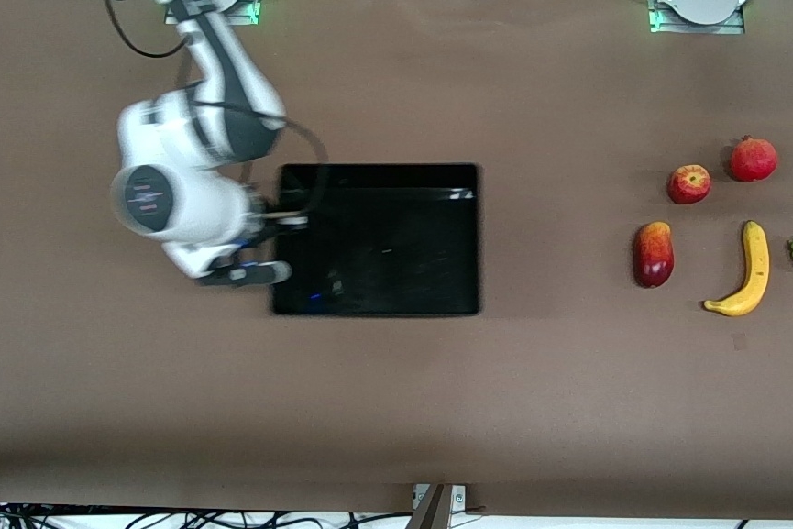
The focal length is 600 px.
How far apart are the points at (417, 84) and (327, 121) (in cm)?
19.5
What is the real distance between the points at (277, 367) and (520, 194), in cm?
53.6
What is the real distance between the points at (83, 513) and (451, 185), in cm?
80.5
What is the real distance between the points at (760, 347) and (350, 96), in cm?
89.4
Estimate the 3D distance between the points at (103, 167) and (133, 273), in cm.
22.9
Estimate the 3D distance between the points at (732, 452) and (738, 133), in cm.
59.2
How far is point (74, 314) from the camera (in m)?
1.057
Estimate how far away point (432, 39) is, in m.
1.229
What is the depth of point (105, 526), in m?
0.956
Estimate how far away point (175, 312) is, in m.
1.059
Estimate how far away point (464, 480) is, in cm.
96.3
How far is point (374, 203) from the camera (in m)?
1.048
